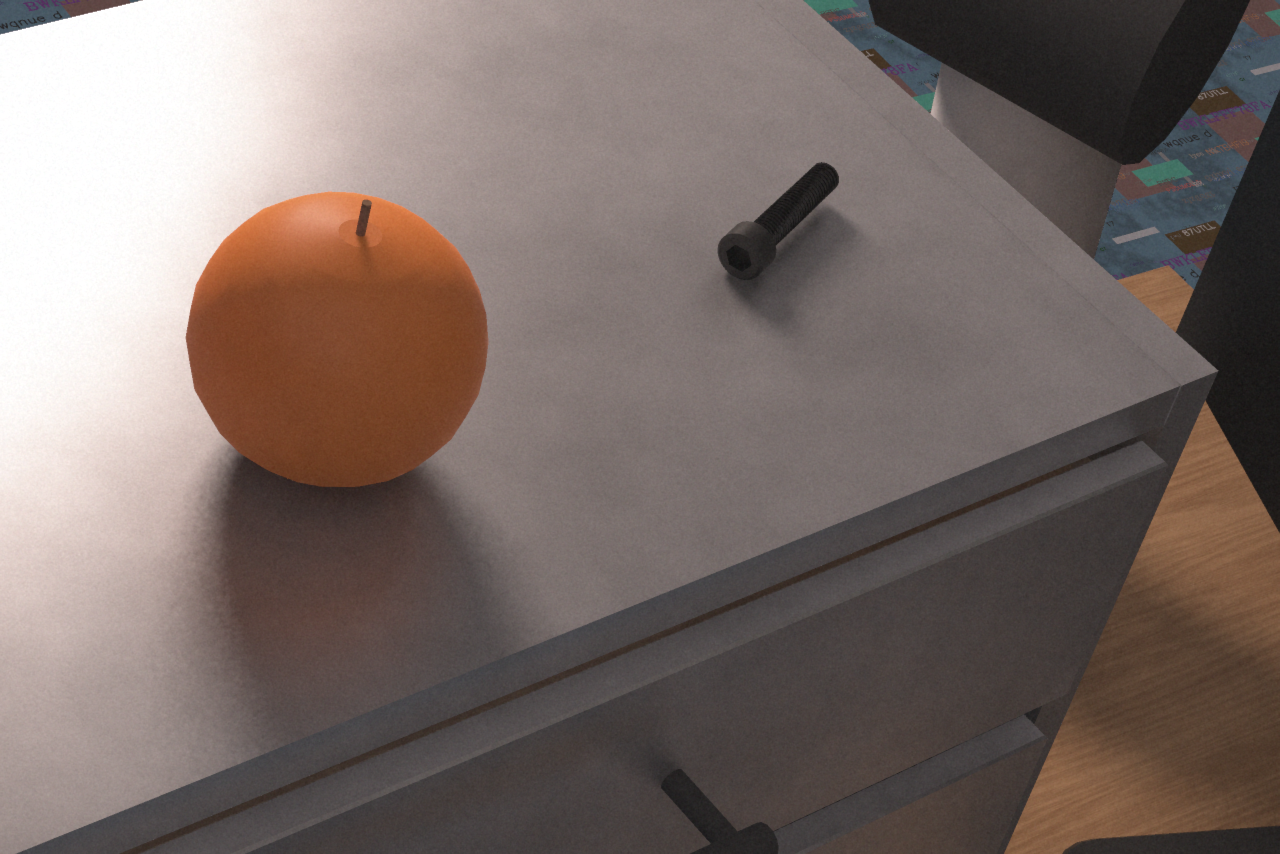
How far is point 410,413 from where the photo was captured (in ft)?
2.783

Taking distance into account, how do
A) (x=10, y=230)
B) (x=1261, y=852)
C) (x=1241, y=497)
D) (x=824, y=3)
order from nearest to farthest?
(x=10, y=230), (x=1261, y=852), (x=1241, y=497), (x=824, y=3)

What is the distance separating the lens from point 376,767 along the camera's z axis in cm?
84.1

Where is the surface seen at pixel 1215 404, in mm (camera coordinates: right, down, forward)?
(241, -9, 1392)

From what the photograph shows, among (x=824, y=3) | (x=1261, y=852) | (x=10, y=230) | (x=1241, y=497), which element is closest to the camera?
(x=10, y=230)

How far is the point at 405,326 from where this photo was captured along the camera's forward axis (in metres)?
0.842

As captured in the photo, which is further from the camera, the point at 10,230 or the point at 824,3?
the point at 824,3

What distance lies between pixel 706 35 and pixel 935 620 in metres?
0.225

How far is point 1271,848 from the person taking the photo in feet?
4.596

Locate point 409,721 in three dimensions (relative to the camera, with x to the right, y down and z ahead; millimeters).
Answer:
(-58, 75, 845)

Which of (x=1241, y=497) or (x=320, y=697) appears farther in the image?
(x=1241, y=497)

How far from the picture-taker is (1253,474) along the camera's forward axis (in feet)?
4.477

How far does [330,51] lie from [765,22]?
0.501ft

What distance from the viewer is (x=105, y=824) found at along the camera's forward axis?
787 mm

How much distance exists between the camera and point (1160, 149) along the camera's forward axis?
3482mm

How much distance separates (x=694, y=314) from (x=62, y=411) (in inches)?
7.63

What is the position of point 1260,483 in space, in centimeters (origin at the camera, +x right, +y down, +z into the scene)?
(25.3, 2.3, 135.9)

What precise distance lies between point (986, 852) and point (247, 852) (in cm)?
36.9

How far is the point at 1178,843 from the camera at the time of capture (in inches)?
54.77

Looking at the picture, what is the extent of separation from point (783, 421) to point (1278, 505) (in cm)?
45.5

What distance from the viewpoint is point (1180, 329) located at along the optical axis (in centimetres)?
141.9

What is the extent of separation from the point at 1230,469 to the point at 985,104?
40.6cm

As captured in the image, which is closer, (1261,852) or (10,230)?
(10,230)
